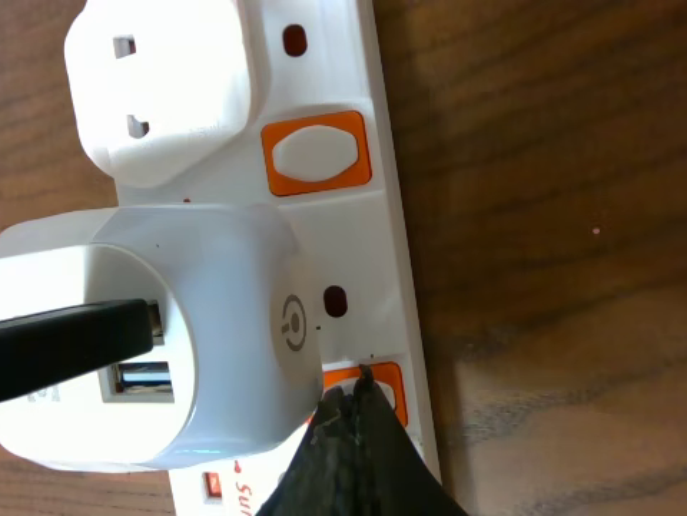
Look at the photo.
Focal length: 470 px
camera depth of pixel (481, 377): 115 millimeters
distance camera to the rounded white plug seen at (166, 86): 100 millimeters
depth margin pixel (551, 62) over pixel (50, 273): 26 millimeters
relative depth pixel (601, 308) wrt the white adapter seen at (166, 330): 36 millimeters
